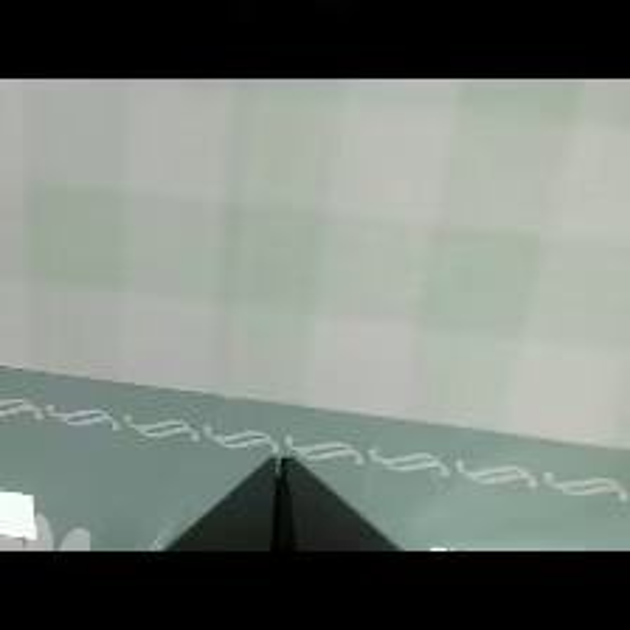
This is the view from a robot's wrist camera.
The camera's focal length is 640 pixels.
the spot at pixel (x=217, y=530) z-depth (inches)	5.5
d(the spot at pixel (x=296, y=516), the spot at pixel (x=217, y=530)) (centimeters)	2.2
